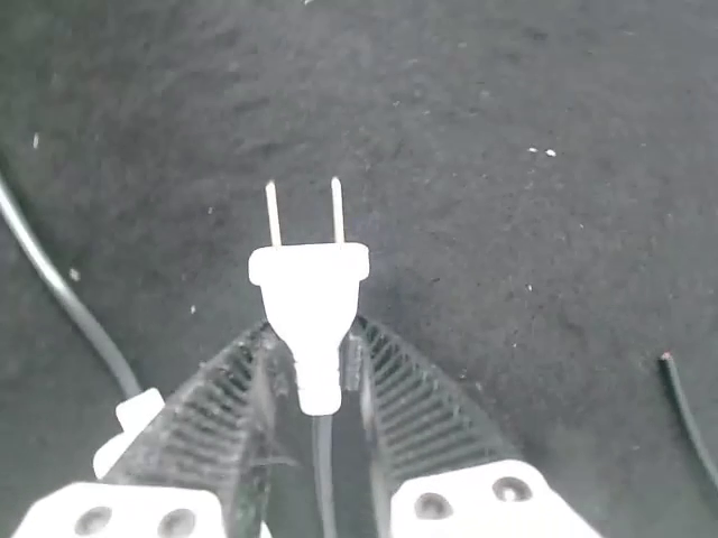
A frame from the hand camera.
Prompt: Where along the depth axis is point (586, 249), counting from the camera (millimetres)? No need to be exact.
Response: 173

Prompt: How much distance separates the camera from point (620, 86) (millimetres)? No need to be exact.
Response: 178

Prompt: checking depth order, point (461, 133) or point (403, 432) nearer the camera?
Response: point (403, 432)

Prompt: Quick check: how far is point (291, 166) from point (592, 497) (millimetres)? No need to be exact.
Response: 145

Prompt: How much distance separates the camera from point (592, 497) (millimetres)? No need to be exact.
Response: 167

